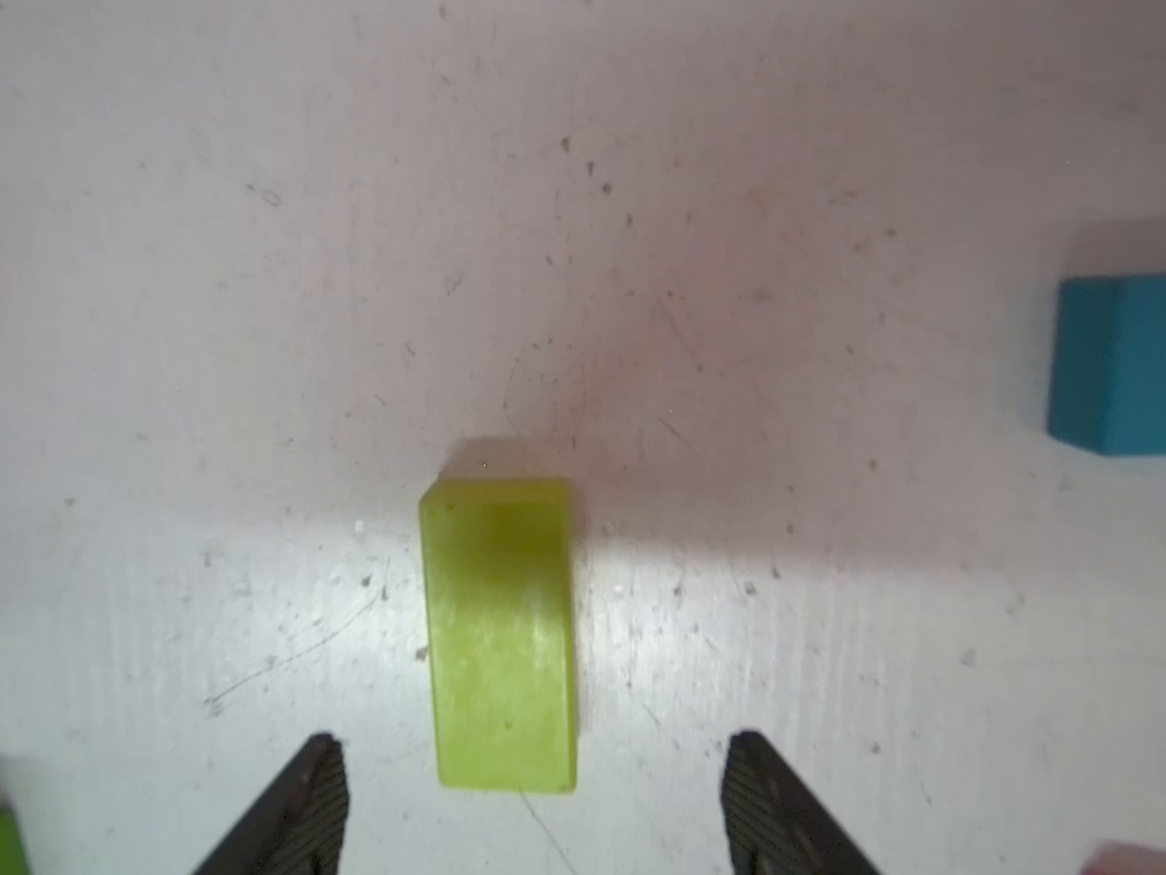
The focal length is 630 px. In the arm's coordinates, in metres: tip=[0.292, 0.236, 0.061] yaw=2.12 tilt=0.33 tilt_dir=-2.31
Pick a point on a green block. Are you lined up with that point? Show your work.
Green block: pixel (493, 523)
Going straight down, the gripper lands at: (566, 647)
Offset right in the picture ≈ -0.015 m
Offset up in the picture ≈ 0.024 m
Picture right, in the arm's axes = (cos(yaw), sin(yaw)) = (cos(2.12), sin(2.12)) = (-0.522, 0.853)
Picture up, in the arm's axes = (-sin(yaw), cos(yaw)) = (-0.853, -0.522)
Move = offset right · picture right + offset up · picture up = -0.015 · (-0.522, 0.853) + 0.024 · (-0.853, -0.522) = (-0.013, -0.025) m
Goal = tip + move = (0.292, 0.236) + (-0.013, -0.025) = (0.279, 0.211) m
Distance to move = √((-0.013)² + (-0.025)²) = 0.028 m
Lined up (within 0.02 m)? 0.028 ≥ 0.02, so no
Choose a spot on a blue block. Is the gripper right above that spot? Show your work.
Blue block: pixel (1145, 355)
Going straight down, the gripper lands at: (566, 647)
Offset right in the picture ≈ 0.100 m
Offset up in the picture ≈ 0.056 m
Picture right, in the arm's axes = (cos(yaw), sin(yaw)) = (cos(2.12), sin(2.12)) = (-0.522, 0.853)
Picture up, in the arm's axes = (-sin(yaw), cos(yaw)) = (-0.853, -0.522)
Move = offset right · picture right + offset up · picture up = 0.100 · (-0.522, 0.853) + 0.056 · (-0.853, -0.522) = (-0.100, 0.056) m
Goal = tip + move = (0.292, 0.236) + (-0.100, 0.056) = (0.192, 0.292) m
Distance to move = √((-0.100)² + 0.056²) = 0.115 m
Lined up (within 0.02 m)? 0.115 ≥ 0.02, so no
